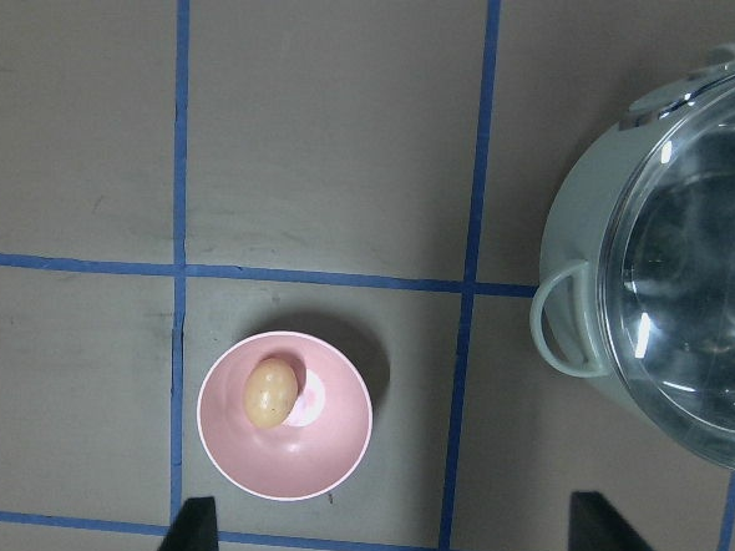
How far apart sideways are the gripper tips and the egg seen at 269,392, and in what direction? No need to be exact. Answer in a sentence.

The left/right gap between the gripper fingers and the egg seen at 269,392 measures 7 cm to the left.

Along the approach axis only, how far from the fingertips to the egg seen at 269,392? No need to be exact. Answer in a sentence.

Only counting the approach direction, the egg seen at 269,392 is forward of the fingertip plane by 29 cm.

tcp to the bowl seen at 314,460 along the approach axis, how far
No need to be exact. Answer in a sentence.

The forward distance from the fingertips along the gripper's axis to the bowl seen at 314,460 is 30 cm.

so is the bowl seen at 314,460 left of the tool tip or what

yep

